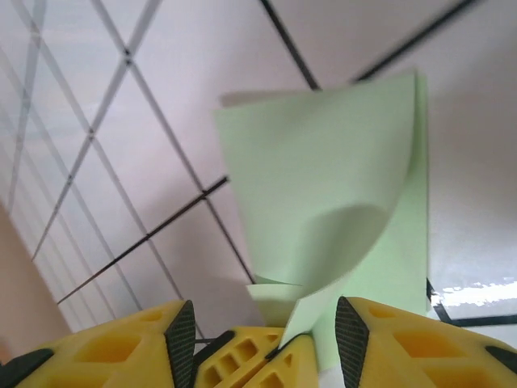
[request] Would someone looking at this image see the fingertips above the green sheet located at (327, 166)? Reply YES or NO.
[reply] NO.
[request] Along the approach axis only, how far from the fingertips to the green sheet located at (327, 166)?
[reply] The green sheet located at (327, 166): 6.1 centimetres.
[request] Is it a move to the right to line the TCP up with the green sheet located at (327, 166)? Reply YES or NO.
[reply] YES.
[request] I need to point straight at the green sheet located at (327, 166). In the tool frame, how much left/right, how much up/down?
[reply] Move 2.8 centimetres to the right and 2.3 centimetres up.
